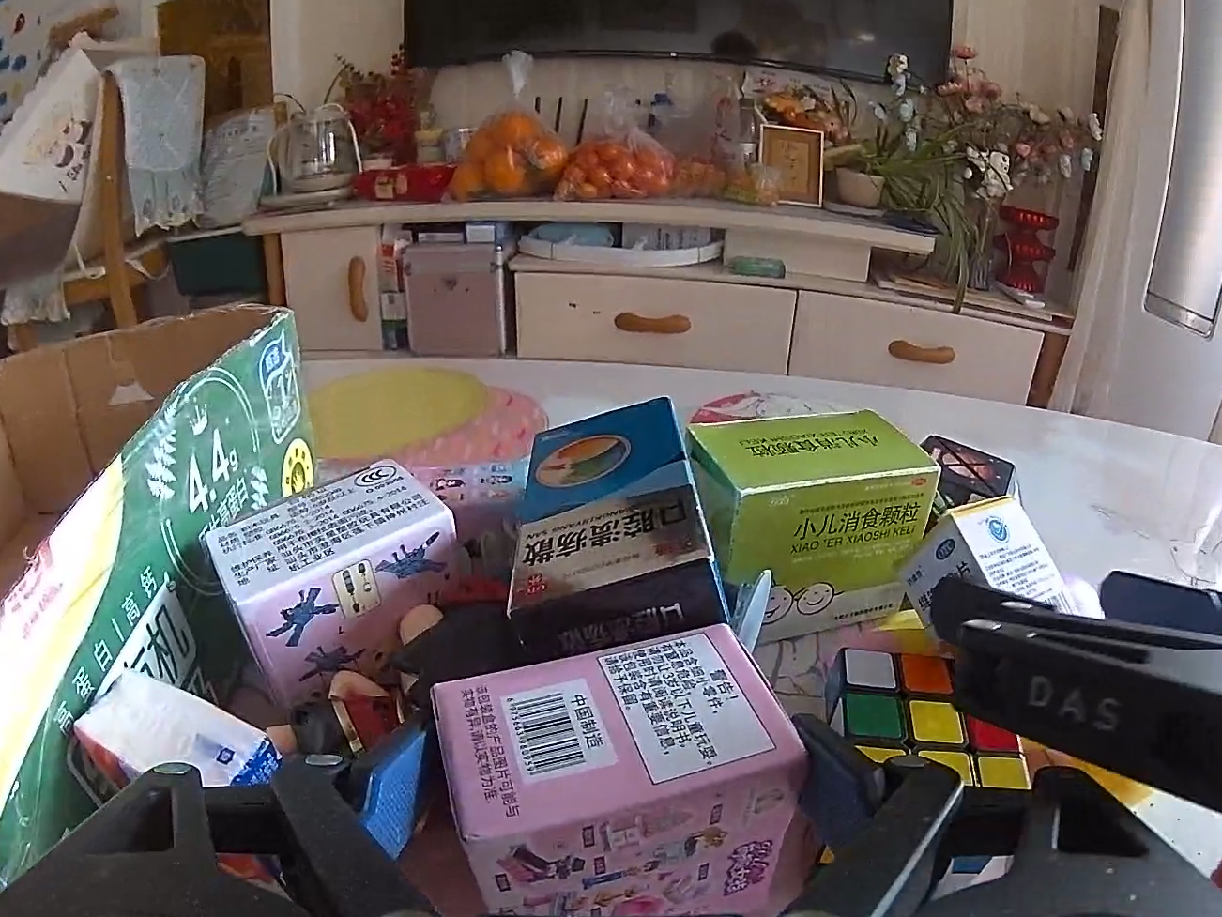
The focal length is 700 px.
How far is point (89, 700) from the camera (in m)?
0.14
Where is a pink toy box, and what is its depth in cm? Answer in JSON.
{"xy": [618, 741], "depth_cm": 12.8}
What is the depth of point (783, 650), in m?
0.25
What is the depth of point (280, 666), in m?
0.18
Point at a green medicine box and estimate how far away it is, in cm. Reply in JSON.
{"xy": [815, 516], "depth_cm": 22.1}
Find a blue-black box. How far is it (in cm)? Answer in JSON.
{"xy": [608, 535], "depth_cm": 17.1}
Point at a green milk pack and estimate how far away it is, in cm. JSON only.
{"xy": [186, 544], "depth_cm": 19.1}
